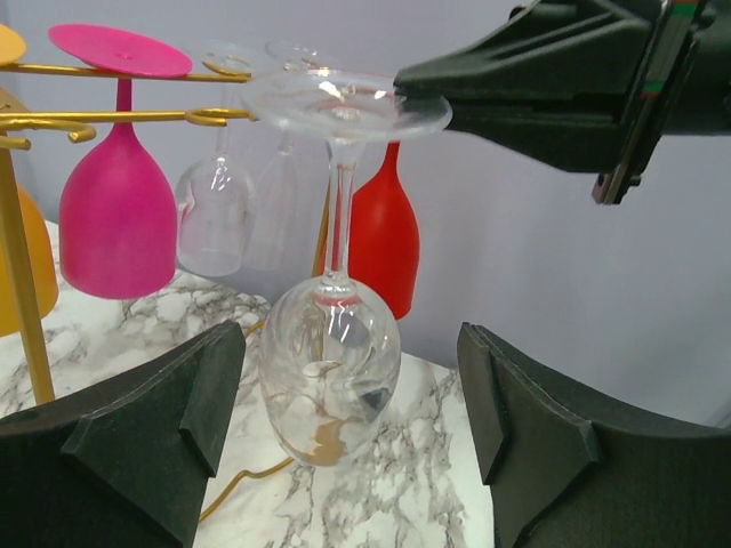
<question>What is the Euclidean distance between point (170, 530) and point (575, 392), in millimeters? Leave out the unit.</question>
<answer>90</answer>
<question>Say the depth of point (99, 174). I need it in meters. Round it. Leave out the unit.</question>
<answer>0.29</answer>
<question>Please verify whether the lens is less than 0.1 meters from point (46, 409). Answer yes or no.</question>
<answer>Yes</answer>
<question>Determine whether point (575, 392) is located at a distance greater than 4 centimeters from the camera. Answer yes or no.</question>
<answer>Yes</answer>
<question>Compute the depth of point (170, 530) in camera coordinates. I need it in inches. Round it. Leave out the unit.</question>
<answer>4</answer>
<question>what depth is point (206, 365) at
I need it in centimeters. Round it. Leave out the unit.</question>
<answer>12</answer>
